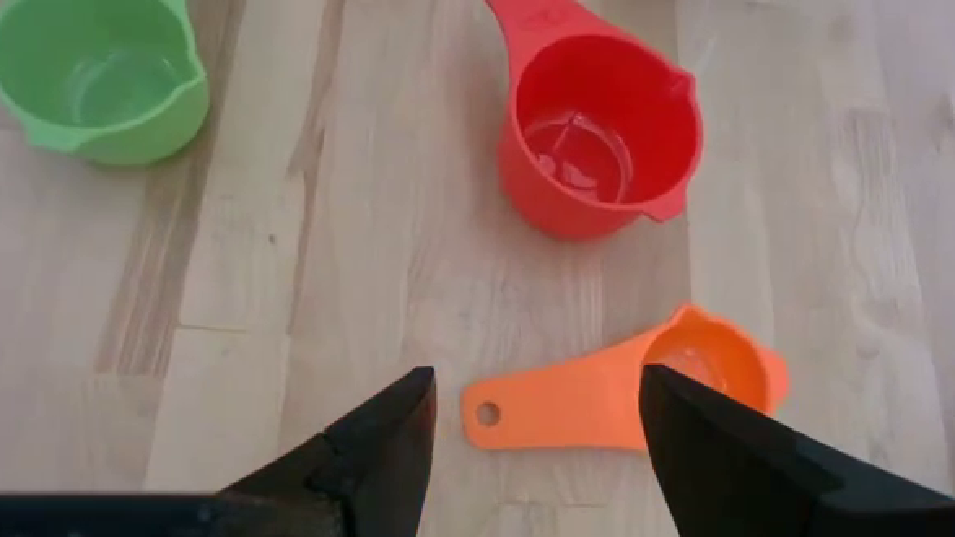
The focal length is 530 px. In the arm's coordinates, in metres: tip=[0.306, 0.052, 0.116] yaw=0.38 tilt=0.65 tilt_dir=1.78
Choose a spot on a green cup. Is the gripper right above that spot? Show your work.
Green cup: pixel (96, 74)
Spot straight below the gripper: (475, 416)
Offset right in the picture ≈ -0.171 m
Offset up in the picture ≈ 0.145 m
Picture right, in the arm's axes = (cos(yaw), sin(yaw)) = (cos(0.38), sin(0.38)) = (0.929, 0.371)
Picture up, in the arm's axes = (-sin(yaw), cos(yaw)) = (-0.371, 0.929)
Move = offset right × picture right + offset up × picture up = -0.171 × (0.929, 0.371) + 0.145 × (-0.371, 0.929) = (-0.213, 0.071) m
New position = tip + move = (0.306, 0.052) + (-0.213, 0.071) = (0.093, 0.123) m
Distance to move = √((-0.213)² + 0.071²) = 0.225 m
Lined up (within 0.02 m)? 0.225 ≥ 0.02, so no
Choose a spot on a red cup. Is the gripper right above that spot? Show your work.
Red cup: pixel (596, 134)
Spot straight below the gripper: (475, 416)
Offset right in the picture ≈ 0.061 m
Offset up in the picture ≈ 0.142 m
Picture right, in the arm's axes = (cos(yaw), sin(yaw)) = (cos(0.38), sin(0.38)) = (0.929, 0.371)
Picture up, in the arm's axes = (-sin(yaw), cos(yaw)) = (-0.371, 0.929)
Move = offset right × picture right + offset up × picture up = 0.061 × (0.929, 0.371) + 0.142 × (-0.371, 0.929) = (0.004, 0.155) m
New position = tip + move = (0.306, 0.052) + (0.004, 0.155) = (0.310, 0.207) m
Distance to move = √(0.004² + 0.155²) = 0.155 m
Lined up (within 0.02 m)? 0.155 ≥ 0.02, so no
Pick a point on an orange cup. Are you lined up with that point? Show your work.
Orange cup: pixel (607, 397)
Spot straight below the gripper: (475, 416)
Offset right in the picture ≈ 0.052 m
Offset up in the picture ≈ 0.007 m
Picture right, in the arm's axes = (cos(yaw), sin(yaw)) = (cos(0.38), sin(0.38)) = (0.929, 0.371)
Picture up, in the arm's axes = (-sin(yaw), cos(yaw)) = (-0.371, 0.929)
Move = offset right × picture right + offset up × picture up = 0.052 × (0.929, 0.371) + 0.007 × (-0.371, 0.929) = (0.046, 0.026) m
New position = tip + move = (0.306, 0.052) + (0.046, 0.026) = (0.352, 0.078) m
Distance to move = √(0.046² + 0.026²) = 0.053 m
Lined up (within 0.02 m)? 0.053 ≥ 0.02, so no
